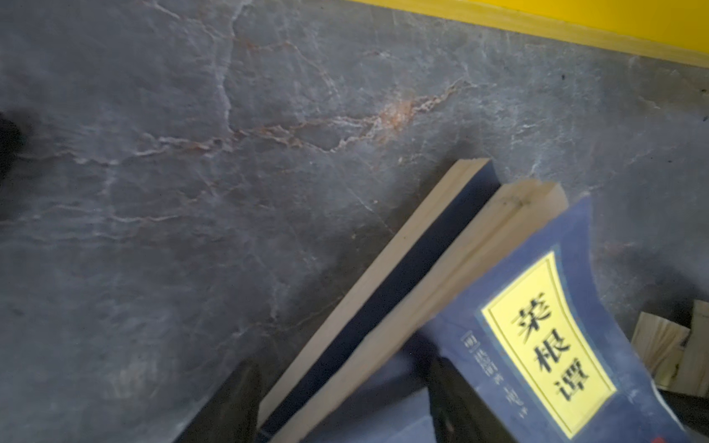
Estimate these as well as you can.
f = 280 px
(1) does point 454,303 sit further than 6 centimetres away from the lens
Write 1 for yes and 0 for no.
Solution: 1
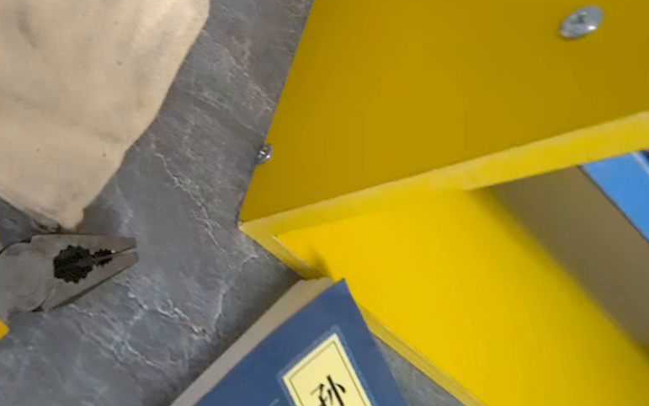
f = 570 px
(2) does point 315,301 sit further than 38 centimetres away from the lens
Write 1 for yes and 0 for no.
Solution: 0
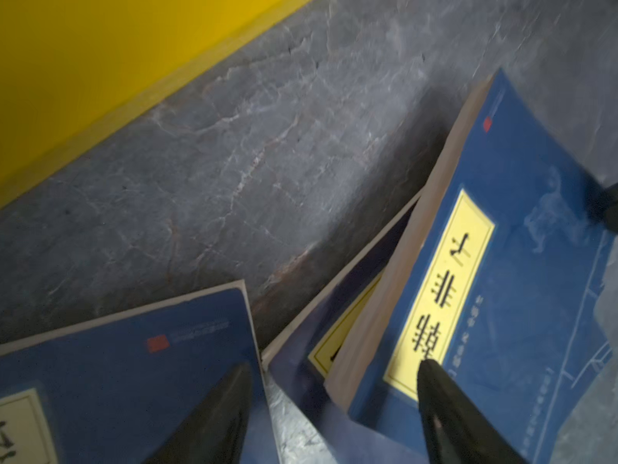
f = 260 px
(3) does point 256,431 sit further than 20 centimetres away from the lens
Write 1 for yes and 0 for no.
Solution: 0
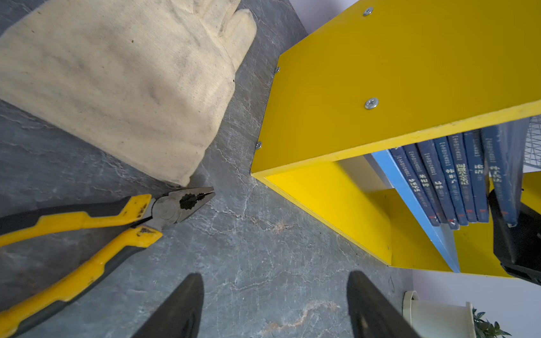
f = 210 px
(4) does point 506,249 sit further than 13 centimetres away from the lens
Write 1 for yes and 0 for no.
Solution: 1
